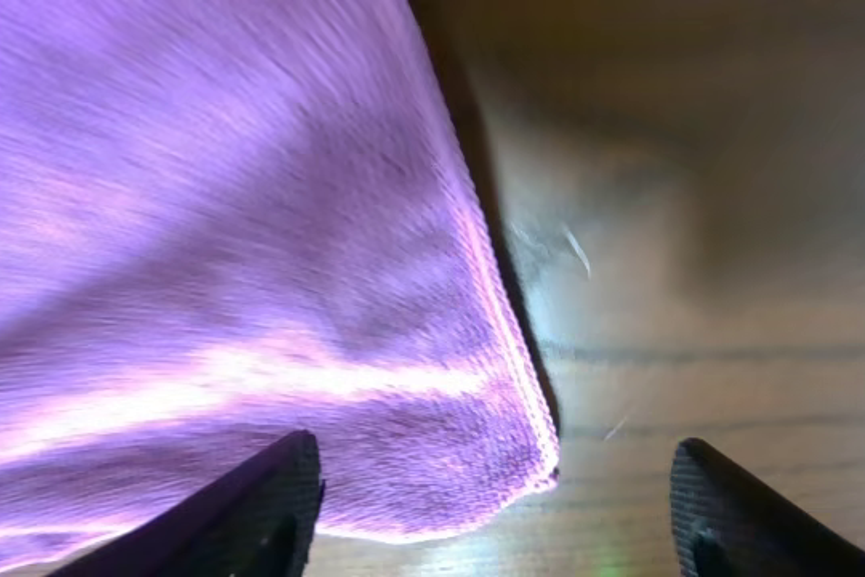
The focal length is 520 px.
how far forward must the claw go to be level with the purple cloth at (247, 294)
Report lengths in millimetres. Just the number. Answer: 33
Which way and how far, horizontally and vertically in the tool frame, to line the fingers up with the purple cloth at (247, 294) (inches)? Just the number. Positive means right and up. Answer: [-2.2, 0.8]
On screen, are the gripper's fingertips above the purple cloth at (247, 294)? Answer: no
